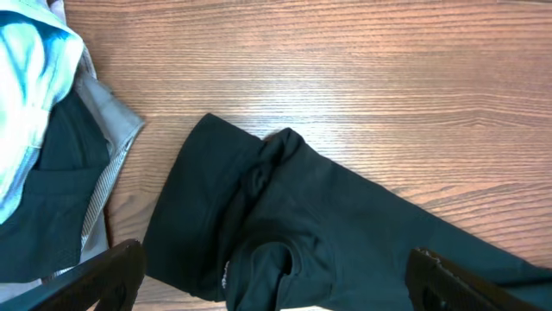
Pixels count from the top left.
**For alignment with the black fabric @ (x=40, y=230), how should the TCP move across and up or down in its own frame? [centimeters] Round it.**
19 to the left / 8 down

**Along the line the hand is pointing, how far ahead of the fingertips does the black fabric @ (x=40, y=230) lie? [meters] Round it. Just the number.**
0.10

